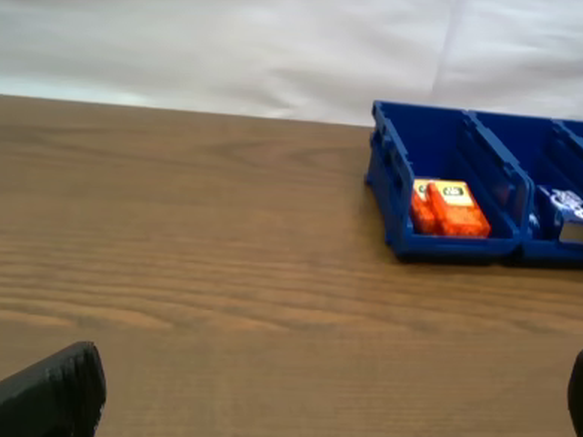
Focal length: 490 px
Is the orange box seen at (x=461, y=219) on the gripper's right or left side?
Right.

remaining TCP advance to the orange box seen at (x=461, y=219)?
10.7 in.

